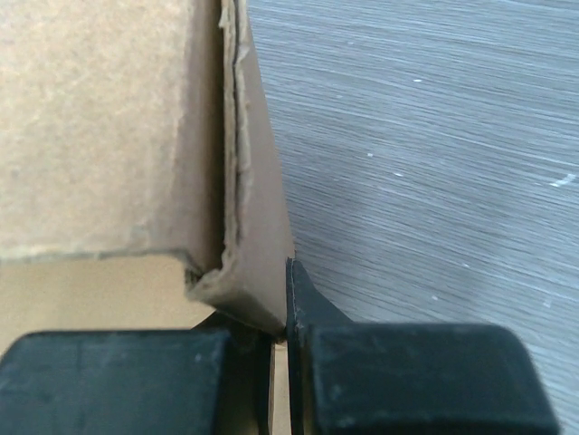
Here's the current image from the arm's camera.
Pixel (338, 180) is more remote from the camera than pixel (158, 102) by 16.0 cm.
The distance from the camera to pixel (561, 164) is 19.7 cm.
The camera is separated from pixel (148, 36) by 7.0 cm.
